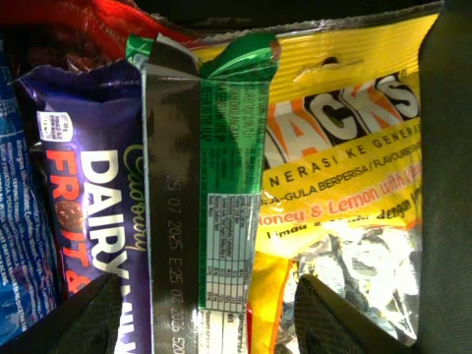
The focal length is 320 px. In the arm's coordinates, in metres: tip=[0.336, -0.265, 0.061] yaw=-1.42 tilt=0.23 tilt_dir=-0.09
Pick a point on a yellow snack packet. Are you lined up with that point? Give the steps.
Yellow snack packet: pixel (338, 231)
Spot straight below the gripper: (201, 290)
Offset right in the image ≈ 0.050 m
Offset up in the image ≈ 0.010 m
Image right, in the arm's axes = (cos(yaw), sin(yaw)) = (cos(-1.42), sin(-1.42)) = (0.150, -0.989)
Image up, in the arm's axes = (-sin(yaw), cos(yaw)) = (0.989, 0.150)
Move = offset right · image right + offset up · image up = 0.050 · (0.150, -0.989) + 0.010 · (0.989, 0.150) = (0.017, -0.048) m
Target = tip + move = (0.336, -0.265) + (0.017, -0.048) = (0.353, -0.313) m
Distance to move = √(0.017² + (-0.048)²) = 0.051 m
Lined up (within 0.02 m)? 0.051 ≥ 0.02, so no
